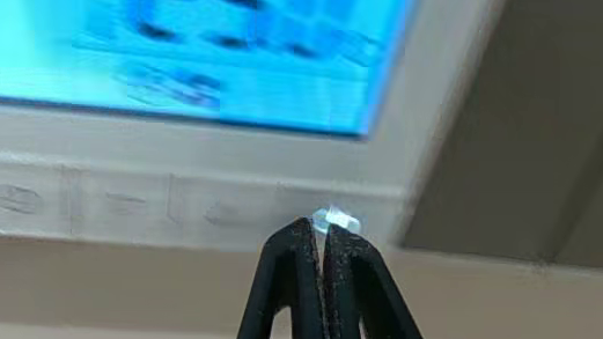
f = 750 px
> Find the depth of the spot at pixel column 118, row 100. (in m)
0.103
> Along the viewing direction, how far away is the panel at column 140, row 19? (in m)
0.096
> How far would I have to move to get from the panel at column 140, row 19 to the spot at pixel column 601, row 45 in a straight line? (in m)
0.063
